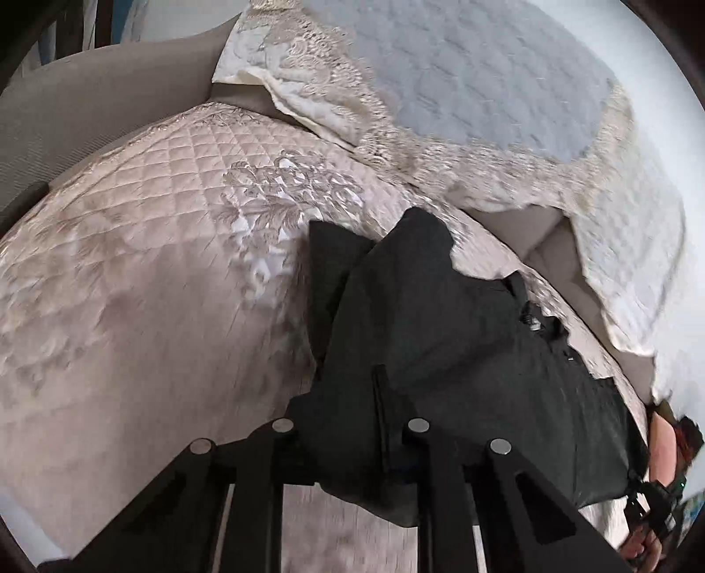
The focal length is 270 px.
Check whether the distance from the camera to the surface at (302, 466) is below 30 millimetres. Answer: no
which is nearer, the surface at (252, 309) or the surface at (291, 482) Answer: the surface at (291, 482)
is the surface at (510, 492) closer than 30 millimetres to the camera Answer: no
Give the depth of the surface at (348, 474) relative to the camera. No need to be exact. Write numbers in words. Answer: seventy-four millimetres
What's the camera depth reading for the surface at (330, 497)? No need to be exact. Write numbers in words. Answer: one hundred fourteen millimetres
